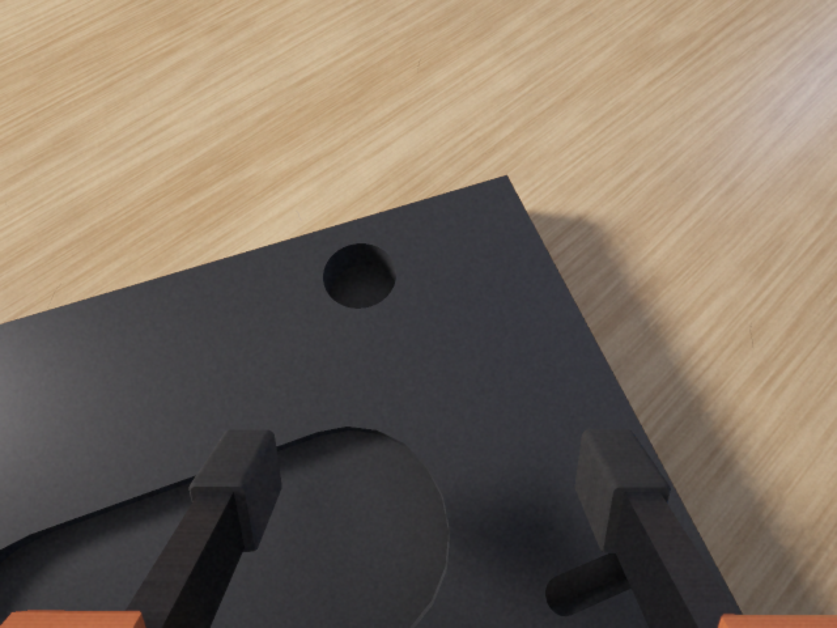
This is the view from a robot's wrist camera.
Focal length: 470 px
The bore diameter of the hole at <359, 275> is 2.3 cm.
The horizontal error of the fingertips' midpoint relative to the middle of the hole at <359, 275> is 6.1 cm.
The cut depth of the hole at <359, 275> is 1.4 cm.
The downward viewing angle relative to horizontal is 67 deg.
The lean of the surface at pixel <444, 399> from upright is 90 deg.
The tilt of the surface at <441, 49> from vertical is 90 deg.
